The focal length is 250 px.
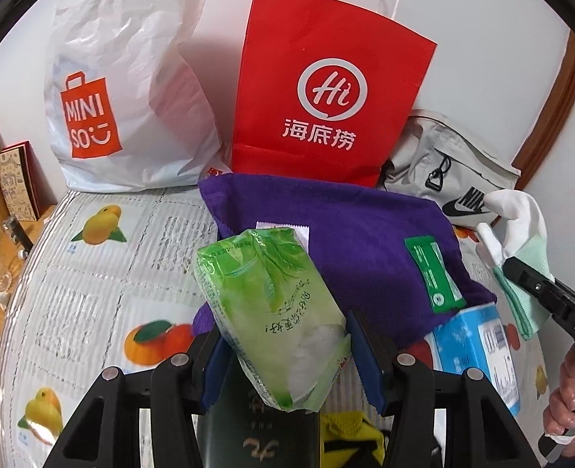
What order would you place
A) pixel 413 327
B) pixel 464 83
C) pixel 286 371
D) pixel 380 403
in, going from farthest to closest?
pixel 464 83, pixel 413 327, pixel 286 371, pixel 380 403

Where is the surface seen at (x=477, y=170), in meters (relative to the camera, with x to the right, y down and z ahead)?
(0.335, -0.120, 0.332)

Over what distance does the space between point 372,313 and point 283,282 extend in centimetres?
18.6

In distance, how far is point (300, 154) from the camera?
331 mm

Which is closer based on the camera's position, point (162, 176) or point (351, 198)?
point (162, 176)

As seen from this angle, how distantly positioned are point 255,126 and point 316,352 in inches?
11.37

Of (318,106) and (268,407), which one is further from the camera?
(318,106)

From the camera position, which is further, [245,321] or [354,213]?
[354,213]

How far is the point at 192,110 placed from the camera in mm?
249

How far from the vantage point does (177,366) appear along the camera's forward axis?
68mm

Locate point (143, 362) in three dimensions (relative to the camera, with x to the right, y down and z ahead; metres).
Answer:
(-0.129, 0.111, 0.169)

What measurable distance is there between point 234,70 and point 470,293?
47.9 cm

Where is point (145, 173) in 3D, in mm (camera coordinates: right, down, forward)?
(-171, -76, 257)

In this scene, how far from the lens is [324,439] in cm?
14.6

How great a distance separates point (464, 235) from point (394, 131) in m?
0.279

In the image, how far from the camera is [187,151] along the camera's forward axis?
27.4 cm

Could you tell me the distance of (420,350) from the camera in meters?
0.230

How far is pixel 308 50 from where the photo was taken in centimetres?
22.3

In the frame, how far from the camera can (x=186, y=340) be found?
0.193 m

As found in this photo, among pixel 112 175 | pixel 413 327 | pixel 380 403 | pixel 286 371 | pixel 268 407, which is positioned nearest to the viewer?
pixel 380 403

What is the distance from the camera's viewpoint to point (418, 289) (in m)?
0.284

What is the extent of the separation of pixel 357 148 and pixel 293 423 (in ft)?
1.066

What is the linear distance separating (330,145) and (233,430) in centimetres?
32.9
